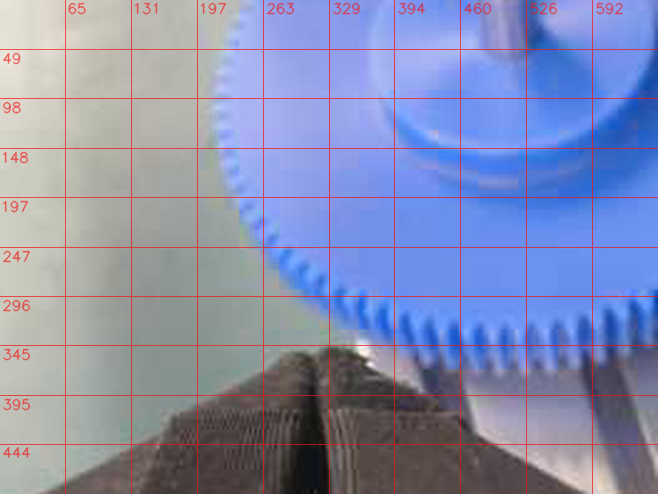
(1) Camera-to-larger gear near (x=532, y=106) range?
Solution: 29.7 cm.
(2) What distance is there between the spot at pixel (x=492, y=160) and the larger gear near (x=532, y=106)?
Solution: 1.3 cm.
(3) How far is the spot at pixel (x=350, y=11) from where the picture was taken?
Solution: 32.8 cm.
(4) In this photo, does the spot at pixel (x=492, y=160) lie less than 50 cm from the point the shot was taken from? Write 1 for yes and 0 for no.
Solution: 1
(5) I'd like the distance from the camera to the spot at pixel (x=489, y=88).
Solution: 30.1 cm.
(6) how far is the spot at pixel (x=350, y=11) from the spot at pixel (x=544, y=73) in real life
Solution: 4.7 cm.
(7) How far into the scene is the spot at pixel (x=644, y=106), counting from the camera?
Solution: 30.3 cm.
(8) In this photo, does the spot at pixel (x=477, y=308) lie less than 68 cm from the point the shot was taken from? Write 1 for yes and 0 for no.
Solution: 1
